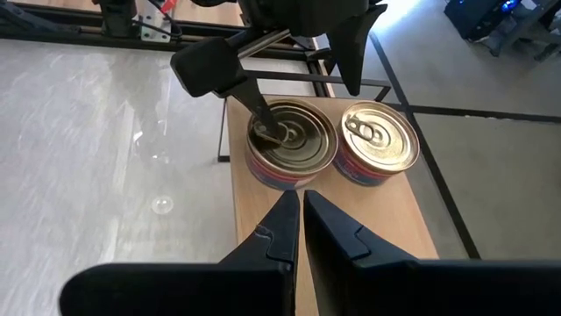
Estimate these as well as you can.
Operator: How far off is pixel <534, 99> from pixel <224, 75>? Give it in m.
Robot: approximately 3.12 m
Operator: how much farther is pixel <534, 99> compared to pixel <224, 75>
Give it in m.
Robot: approximately 2.19 m
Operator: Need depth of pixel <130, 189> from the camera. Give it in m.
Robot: approximately 0.39 m
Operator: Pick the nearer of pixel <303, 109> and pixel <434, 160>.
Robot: pixel <303, 109>
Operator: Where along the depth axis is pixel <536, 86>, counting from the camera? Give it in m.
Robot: approximately 2.50 m
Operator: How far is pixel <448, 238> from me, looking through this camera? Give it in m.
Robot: approximately 1.48 m
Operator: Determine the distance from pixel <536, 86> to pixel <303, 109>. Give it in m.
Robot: approximately 3.22 m
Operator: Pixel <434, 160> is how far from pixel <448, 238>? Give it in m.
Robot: approximately 0.49 m
